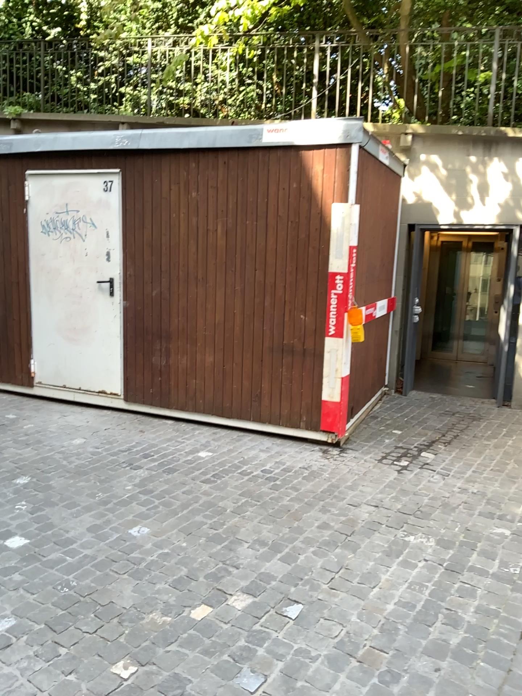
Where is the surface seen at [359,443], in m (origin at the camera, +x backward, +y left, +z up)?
(-4.71, -0.79, -0.79)

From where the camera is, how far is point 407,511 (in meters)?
3.50

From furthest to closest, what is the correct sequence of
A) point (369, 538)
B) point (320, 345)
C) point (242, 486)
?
point (320, 345), point (242, 486), point (369, 538)

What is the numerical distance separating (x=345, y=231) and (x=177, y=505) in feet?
7.92

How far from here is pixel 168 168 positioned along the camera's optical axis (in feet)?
15.9

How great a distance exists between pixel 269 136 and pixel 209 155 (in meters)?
0.54

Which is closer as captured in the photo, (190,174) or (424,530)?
(424,530)

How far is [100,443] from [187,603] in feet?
7.15

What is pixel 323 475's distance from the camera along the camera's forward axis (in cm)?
400

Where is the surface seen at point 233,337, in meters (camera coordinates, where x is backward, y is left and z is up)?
(-4.80, 0.23, 0.07)

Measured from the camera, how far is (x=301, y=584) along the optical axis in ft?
8.83

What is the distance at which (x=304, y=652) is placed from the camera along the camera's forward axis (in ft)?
7.33

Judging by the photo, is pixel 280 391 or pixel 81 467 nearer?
pixel 81 467

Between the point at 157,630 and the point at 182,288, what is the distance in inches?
120

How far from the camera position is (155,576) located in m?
2.72

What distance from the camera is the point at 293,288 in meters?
4.53

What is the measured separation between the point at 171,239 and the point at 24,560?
286cm

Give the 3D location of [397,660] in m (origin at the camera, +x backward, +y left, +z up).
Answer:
(-2.21, -0.51, -1.20)

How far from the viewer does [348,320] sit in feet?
14.3

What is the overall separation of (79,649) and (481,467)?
308 centimetres

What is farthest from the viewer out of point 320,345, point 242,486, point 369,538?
point 320,345

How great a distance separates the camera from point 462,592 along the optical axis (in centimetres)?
267

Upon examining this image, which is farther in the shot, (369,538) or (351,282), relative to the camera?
(351,282)
